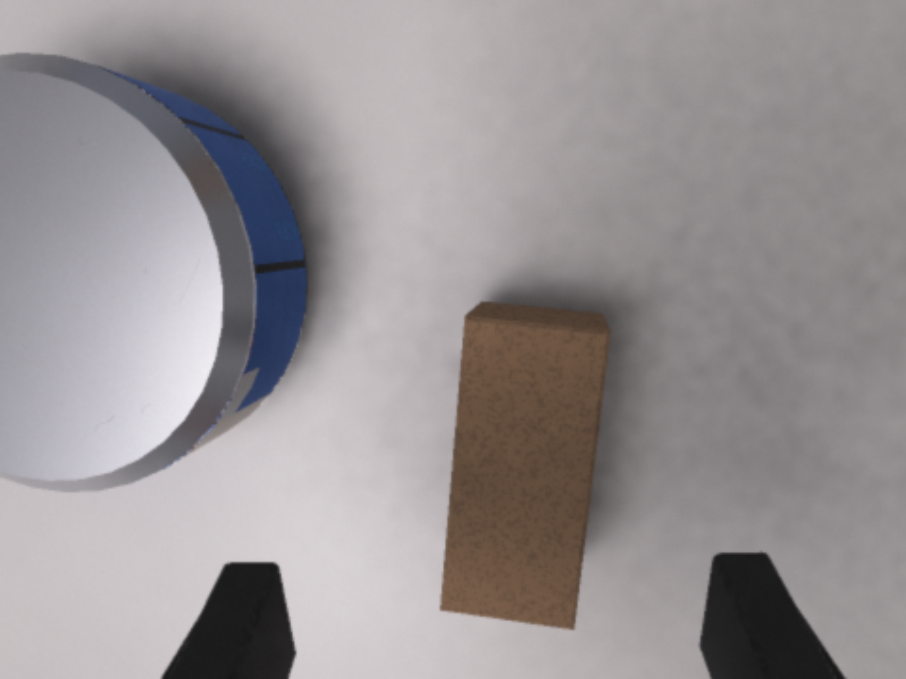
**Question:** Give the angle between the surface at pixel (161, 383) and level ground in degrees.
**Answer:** 0

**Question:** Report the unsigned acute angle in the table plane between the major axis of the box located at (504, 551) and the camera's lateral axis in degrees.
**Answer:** 85

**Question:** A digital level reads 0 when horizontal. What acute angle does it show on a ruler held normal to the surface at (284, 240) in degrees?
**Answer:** 0

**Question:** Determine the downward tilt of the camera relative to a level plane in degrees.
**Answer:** 77

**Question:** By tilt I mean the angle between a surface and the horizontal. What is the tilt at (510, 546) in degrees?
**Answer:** 0

